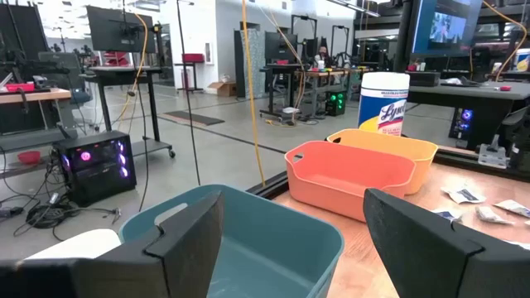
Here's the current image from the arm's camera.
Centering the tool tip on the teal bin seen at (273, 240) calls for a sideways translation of 0.3 cm left.
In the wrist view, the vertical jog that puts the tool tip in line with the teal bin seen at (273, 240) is 15.6 cm down.
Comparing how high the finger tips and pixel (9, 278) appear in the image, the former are higher.
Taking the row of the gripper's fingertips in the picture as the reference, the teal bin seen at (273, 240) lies below it.
